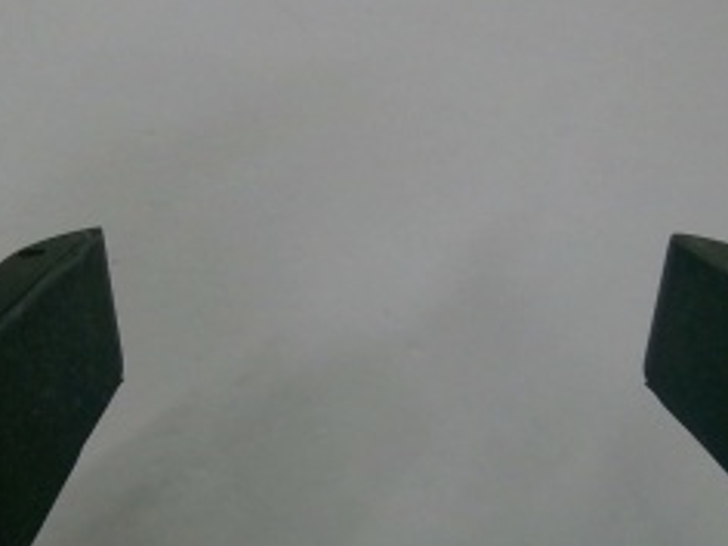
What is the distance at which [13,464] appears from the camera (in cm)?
7.0

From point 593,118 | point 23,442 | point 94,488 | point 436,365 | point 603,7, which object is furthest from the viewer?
point 603,7

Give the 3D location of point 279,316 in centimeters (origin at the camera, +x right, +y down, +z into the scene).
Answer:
(-1.8, 0.9, 13.9)

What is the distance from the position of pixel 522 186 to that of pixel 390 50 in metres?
0.052

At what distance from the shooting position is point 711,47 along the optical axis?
0.194 meters

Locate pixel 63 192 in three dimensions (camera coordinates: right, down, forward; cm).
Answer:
(-6.7, -1.8, 14.6)

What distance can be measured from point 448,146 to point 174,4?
0.082 m

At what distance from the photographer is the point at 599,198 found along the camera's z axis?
164 mm

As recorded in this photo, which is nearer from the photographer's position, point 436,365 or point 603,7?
point 436,365

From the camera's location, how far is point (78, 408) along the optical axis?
85 mm

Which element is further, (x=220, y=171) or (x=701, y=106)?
(x=701, y=106)

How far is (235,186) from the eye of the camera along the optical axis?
15.2 cm

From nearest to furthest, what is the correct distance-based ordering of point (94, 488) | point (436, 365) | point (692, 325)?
point (692, 325) < point (94, 488) < point (436, 365)

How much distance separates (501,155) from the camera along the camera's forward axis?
0.545 feet

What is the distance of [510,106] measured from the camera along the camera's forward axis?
6.86 inches

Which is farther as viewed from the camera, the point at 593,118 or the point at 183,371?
the point at 593,118

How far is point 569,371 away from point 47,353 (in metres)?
0.103

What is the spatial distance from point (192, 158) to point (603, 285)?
9.8cm

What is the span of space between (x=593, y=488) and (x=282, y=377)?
0.064m

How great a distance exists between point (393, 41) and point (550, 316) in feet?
0.279

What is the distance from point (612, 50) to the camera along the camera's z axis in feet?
0.619

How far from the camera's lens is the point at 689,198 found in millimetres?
167

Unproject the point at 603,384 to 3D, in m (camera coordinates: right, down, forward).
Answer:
(0.050, 0.023, 0.141)
